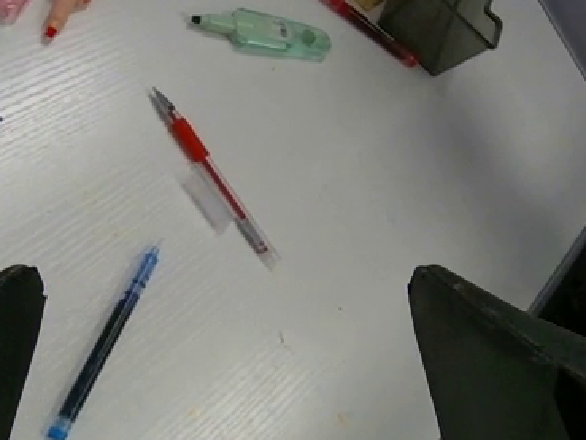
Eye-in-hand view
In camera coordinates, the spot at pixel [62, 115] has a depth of 34.8 centimetres.
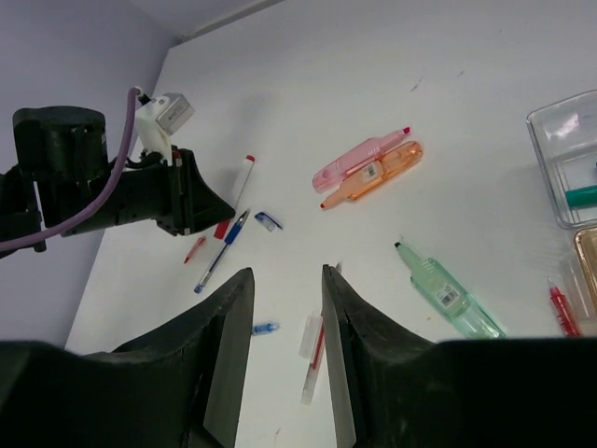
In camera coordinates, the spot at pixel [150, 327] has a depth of 55.6 centimetres.
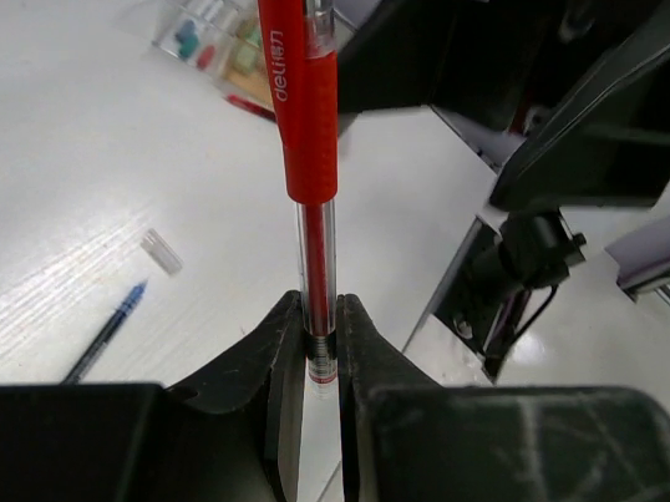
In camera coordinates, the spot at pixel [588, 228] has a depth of 49.3 centimetres.
